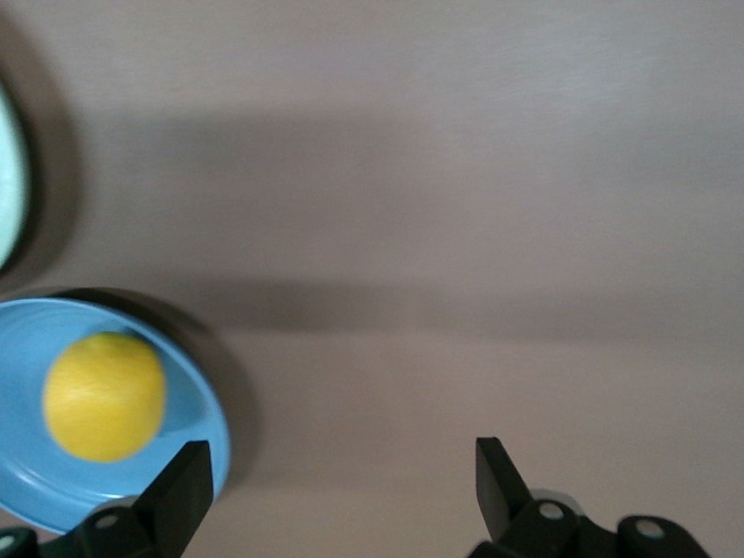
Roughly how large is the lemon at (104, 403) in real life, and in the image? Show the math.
Actual size ≈ 8.0 cm
Endpoints: (104, 333), (104, 462)
Size in pixels = 462 - 333 = 129 px
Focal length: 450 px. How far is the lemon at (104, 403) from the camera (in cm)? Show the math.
Distance = focal length · actual size / size in pixels = 450 · 8.0 / 129 = 27.9 cm
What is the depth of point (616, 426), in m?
0.309
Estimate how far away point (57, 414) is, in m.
0.258
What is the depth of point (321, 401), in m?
0.315
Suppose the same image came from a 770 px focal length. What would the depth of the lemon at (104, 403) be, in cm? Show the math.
Distance = focal length · actual size / size in pixels = 770 · 8.0 / 129 = 47.8 cm
